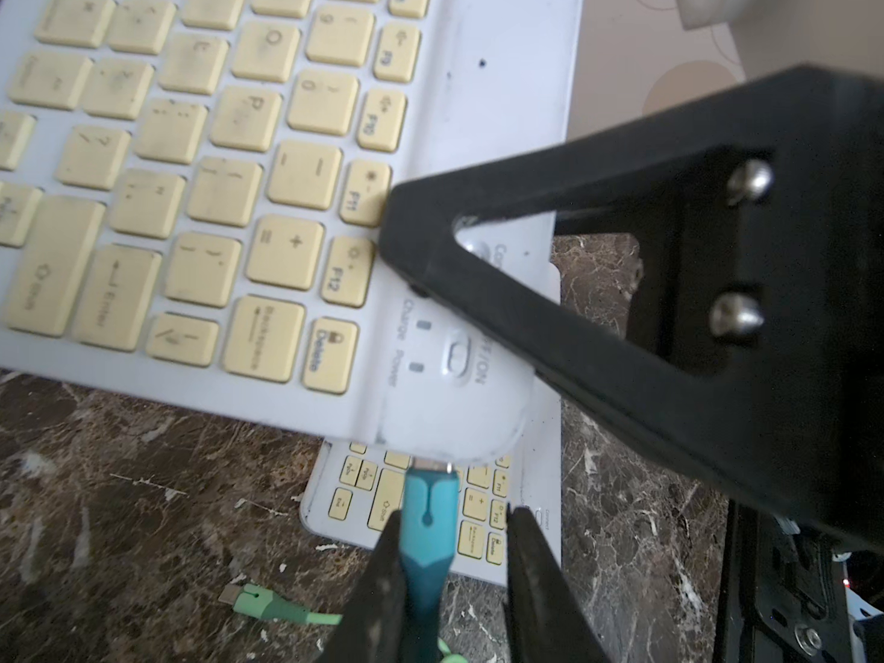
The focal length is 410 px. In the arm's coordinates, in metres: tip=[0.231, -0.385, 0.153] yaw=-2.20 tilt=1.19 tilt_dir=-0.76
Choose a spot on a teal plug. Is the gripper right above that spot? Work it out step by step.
Teal plug: pixel (431, 516)
Spot straight below the gripper: (362, 600)
Offset right in the image ≈ -0.013 m (measured in the arm's xy plane; from this camera angle, the point appears right of the landing spot)
Offset up in the image ≈ -0.003 m
Image right, in the arm's axes = (cos(yaw), sin(yaw)) = (cos(-2.20), sin(-2.20)) = (-0.589, -0.808)
Image up, in the arm's axes = (-sin(yaw), cos(yaw)) = (0.808, -0.589)
Move = offset right × image right + offset up × image up = -0.013 × (-0.589, -0.808) + (-0.003) × (0.808, -0.589) = (0.005, 0.012) m
New position = tip + move = (0.231, -0.385) + (0.005, 0.012) = (0.236, -0.373) m
Distance to move = √(0.005² + 0.012²) = 0.013 m
Lined up (within 0.02 m)? 0.013 < 0.02, so yes
